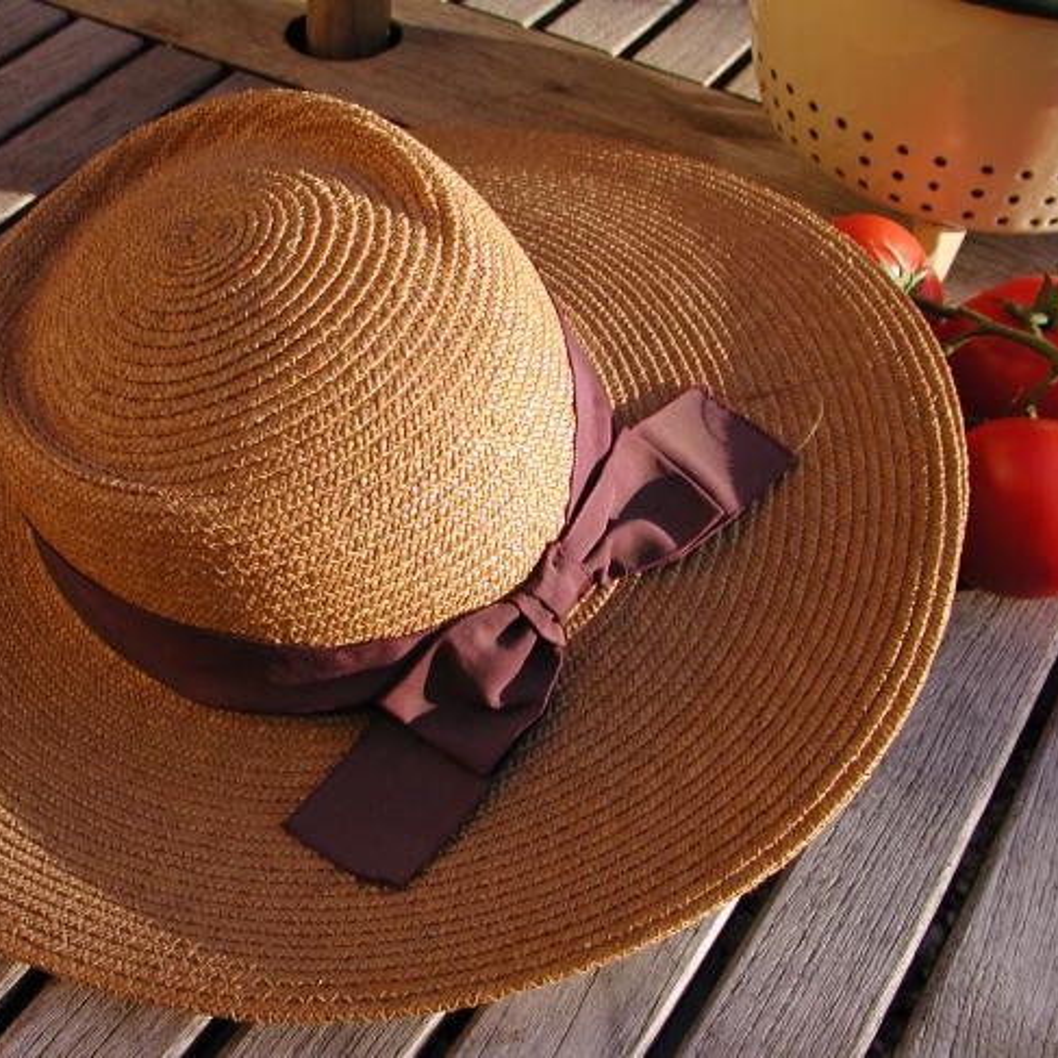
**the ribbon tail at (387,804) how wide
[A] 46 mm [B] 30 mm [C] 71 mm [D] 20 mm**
A

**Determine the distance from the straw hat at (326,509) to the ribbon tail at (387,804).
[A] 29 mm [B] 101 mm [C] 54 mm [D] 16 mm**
B

